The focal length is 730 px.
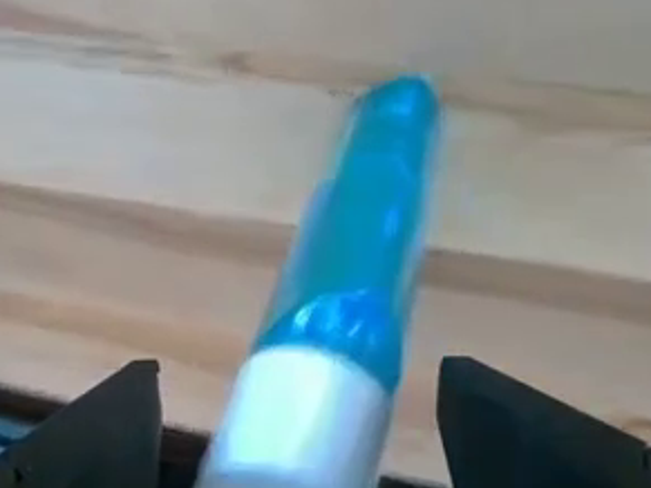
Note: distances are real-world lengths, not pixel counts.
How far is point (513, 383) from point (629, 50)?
0.241ft

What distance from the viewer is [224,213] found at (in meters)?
0.18

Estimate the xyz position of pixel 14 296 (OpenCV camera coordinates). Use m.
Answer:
(-0.101, 0.017, 0.225)

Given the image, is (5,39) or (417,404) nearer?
(5,39)

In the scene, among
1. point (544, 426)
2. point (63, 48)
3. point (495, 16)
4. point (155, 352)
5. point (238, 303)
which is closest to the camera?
point (544, 426)

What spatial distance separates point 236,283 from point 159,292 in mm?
26

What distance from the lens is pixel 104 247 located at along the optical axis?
202 mm

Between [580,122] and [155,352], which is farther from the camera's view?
[155,352]

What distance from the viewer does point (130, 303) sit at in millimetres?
215

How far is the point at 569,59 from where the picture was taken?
5.58 inches

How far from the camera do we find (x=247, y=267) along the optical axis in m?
0.20

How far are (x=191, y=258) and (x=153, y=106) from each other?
4.7 centimetres

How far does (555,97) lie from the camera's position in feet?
0.48

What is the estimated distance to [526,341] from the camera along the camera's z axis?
0.19 meters

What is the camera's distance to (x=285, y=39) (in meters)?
0.15

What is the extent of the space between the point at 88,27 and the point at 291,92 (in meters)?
0.05

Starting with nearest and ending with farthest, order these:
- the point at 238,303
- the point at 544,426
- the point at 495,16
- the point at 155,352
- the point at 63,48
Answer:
the point at 544,426 → the point at 495,16 → the point at 63,48 → the point at 238,303 → the point at 155,352

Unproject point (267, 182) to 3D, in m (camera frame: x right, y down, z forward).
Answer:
(-0.015, -0.015, 0.175)

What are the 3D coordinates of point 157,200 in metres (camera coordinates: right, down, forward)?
(-0.044, -0.011, 0.186)

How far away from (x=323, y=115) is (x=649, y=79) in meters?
0.06

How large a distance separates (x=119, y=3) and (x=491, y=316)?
11.6 cm

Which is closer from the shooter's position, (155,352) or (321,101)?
(321,101)

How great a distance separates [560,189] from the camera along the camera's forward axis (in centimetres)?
16.0
